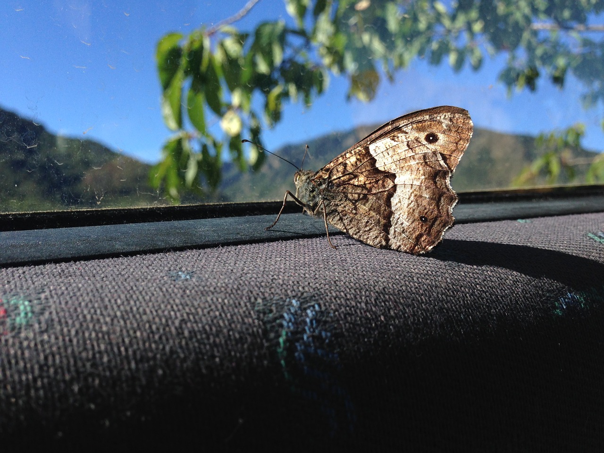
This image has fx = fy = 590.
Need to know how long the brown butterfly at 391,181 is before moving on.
3.7cm
